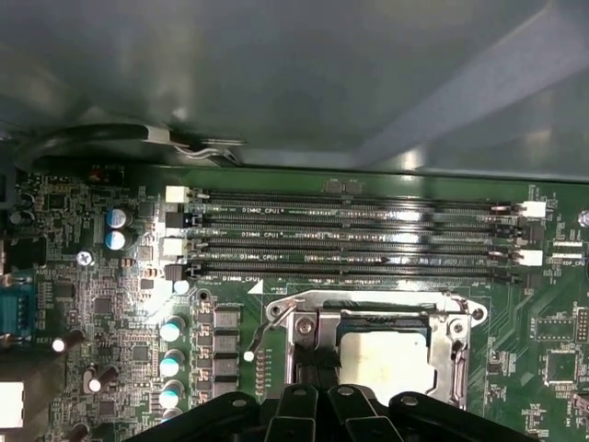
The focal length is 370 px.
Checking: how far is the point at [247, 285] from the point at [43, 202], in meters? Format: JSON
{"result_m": 0.095}
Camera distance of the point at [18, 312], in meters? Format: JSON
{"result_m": 0.149}
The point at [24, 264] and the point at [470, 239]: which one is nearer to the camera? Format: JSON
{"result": "point at [24, 264]"}
